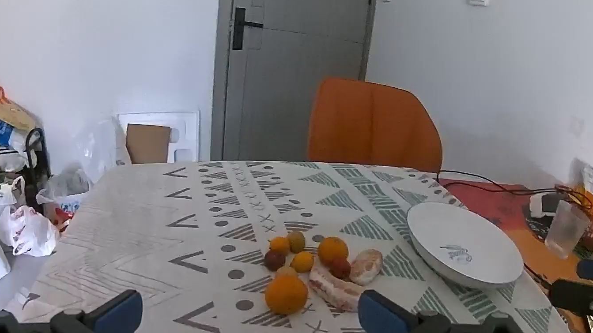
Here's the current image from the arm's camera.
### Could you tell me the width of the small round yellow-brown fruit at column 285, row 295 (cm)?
4.3

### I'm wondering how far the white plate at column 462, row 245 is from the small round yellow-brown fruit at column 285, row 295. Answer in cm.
33.3

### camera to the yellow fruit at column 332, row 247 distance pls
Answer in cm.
38.7

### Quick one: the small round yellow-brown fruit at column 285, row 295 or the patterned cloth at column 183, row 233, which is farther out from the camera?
patterned cloth

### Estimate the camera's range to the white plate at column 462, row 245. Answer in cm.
44.7

